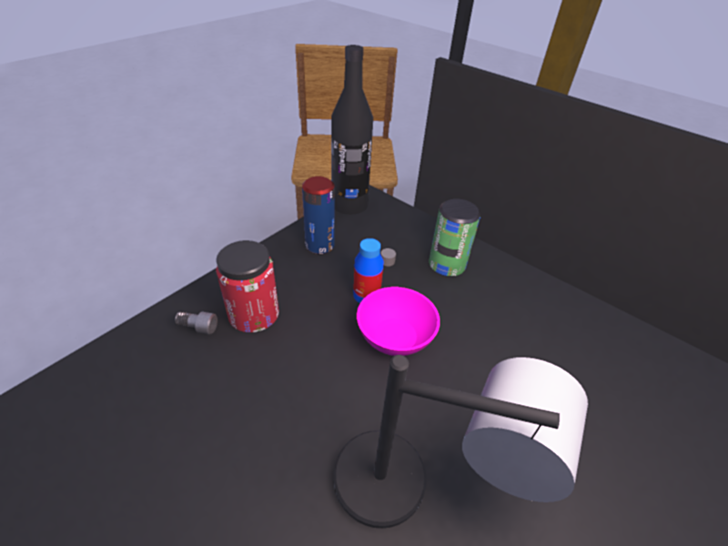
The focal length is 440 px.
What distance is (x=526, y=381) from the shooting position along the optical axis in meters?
0.367

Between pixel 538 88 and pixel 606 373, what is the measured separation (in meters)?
0.574

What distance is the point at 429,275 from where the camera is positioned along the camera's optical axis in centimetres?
76.2

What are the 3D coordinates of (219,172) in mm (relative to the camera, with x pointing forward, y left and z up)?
(2631, 870, 606)

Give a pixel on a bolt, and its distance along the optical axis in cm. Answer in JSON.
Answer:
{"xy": [197, 321], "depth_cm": 62.8}

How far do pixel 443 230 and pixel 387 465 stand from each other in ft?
1.229

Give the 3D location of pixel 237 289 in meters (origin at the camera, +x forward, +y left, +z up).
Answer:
(0.584, 0.170, -0.023)

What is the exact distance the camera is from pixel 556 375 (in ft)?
1.218

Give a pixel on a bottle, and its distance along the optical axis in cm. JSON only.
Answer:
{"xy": [368, 269], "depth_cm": 65.3}

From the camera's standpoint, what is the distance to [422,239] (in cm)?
83.2

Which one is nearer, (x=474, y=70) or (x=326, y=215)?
(x=326, y=215)

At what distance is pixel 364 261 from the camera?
650mm

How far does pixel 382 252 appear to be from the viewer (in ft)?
2.531

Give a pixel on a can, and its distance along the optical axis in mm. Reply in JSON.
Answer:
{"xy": [318, 214], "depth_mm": 723}

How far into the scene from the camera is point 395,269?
0.768 metres

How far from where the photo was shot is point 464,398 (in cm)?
33.2

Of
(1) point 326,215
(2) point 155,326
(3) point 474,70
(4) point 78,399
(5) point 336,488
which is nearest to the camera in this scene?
(5) point 336,488

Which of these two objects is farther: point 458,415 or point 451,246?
point 451,246

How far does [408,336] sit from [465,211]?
21.8 centimetres

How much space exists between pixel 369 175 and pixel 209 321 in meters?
0.410
